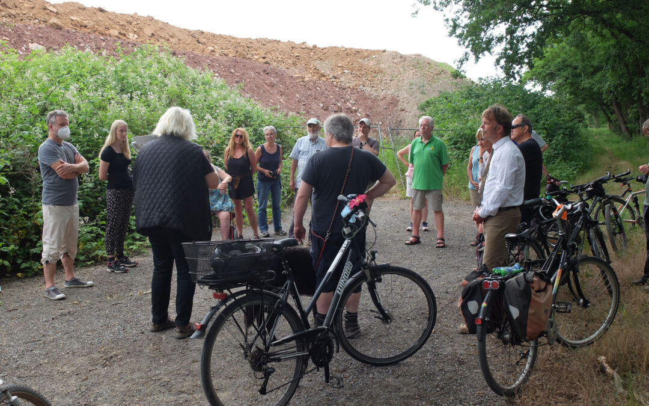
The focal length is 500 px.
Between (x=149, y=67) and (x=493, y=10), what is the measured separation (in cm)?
1266

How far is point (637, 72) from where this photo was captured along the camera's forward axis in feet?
73.6

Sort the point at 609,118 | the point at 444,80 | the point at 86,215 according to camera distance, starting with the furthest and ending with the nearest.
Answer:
1. the point at 444,80
2. the point at 609,118
3. the point at 86,215

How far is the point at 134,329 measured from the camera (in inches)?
200

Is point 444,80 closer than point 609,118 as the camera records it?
No

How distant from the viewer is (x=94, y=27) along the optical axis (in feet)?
110

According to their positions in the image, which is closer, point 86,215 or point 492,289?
point 492,289

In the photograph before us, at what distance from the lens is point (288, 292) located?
3475 mm

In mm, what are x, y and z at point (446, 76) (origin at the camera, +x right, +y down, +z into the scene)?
(11062, -11470, 45031)

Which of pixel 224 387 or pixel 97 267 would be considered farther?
pixel 97 267

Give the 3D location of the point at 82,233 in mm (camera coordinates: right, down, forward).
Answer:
(-4022, 508, 8258)

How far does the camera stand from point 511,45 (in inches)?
711

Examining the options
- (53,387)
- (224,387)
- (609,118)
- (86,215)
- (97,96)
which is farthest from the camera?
(609,118)

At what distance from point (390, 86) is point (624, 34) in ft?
90.1

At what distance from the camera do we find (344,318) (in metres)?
4.05

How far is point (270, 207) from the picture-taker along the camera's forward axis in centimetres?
1230

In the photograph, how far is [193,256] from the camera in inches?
129

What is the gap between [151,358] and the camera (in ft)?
14.3

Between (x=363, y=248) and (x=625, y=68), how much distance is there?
73.6 ft

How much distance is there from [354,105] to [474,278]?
125 feet

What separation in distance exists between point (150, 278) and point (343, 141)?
4.12 meters

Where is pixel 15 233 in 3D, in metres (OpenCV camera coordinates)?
(-4.68, 0.46, 7.55)

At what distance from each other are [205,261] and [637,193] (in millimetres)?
7286
